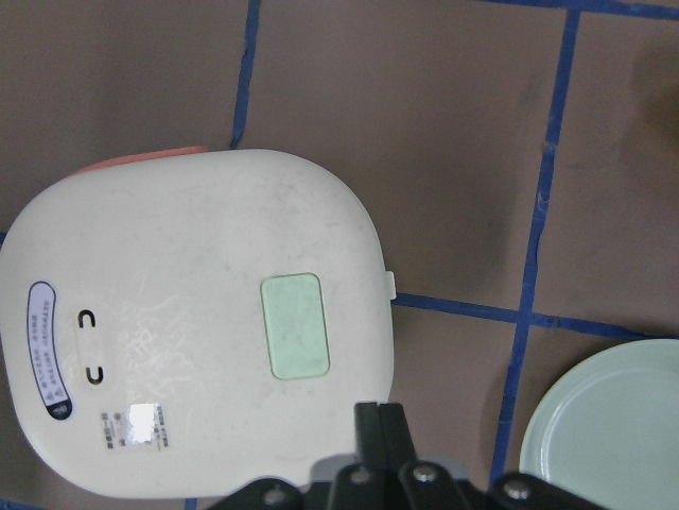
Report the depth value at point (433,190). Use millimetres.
385

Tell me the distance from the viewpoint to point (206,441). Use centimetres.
21.7

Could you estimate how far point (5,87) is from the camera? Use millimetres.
415

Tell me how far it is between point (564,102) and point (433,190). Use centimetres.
11.8

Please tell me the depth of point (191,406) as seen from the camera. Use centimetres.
21.6

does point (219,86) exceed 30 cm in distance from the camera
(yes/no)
Yes

